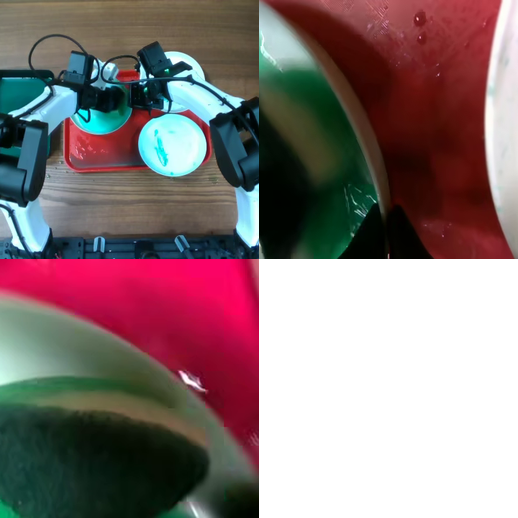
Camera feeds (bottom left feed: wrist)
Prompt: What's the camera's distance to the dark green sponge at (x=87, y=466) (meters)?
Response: 0.078

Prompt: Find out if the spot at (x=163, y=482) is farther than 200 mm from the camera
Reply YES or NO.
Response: NO

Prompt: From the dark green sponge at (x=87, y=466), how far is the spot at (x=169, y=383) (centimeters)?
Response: 4.5

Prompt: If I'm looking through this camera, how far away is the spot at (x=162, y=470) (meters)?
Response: 0.085

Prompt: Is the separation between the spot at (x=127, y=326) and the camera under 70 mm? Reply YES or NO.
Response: NO

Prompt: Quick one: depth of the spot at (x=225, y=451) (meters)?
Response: 0.120

